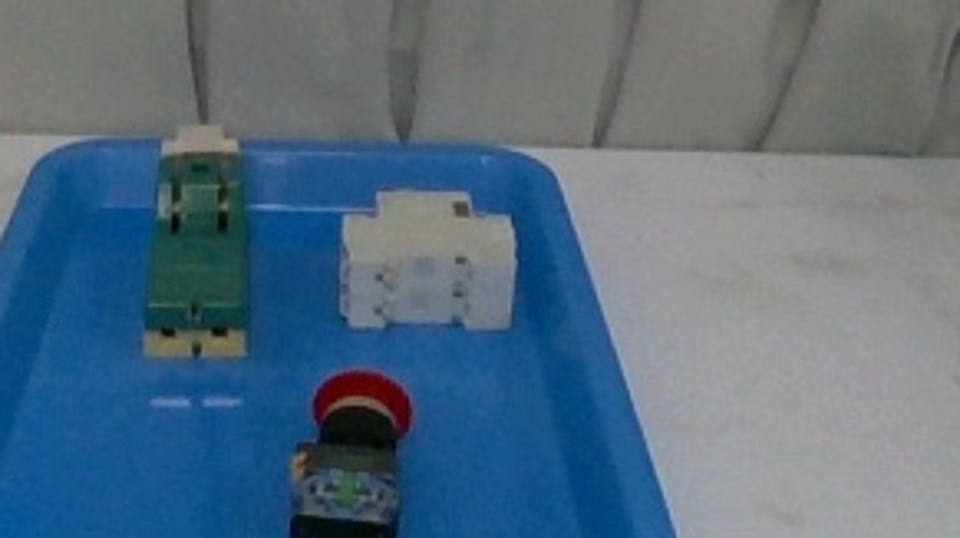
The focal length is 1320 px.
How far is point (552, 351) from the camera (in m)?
0.559
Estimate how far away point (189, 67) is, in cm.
72.3
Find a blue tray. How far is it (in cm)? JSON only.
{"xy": [87, 476], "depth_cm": 50.2}
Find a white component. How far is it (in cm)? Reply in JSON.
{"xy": [423, 262], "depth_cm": 57.7}
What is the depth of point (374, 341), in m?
0.583
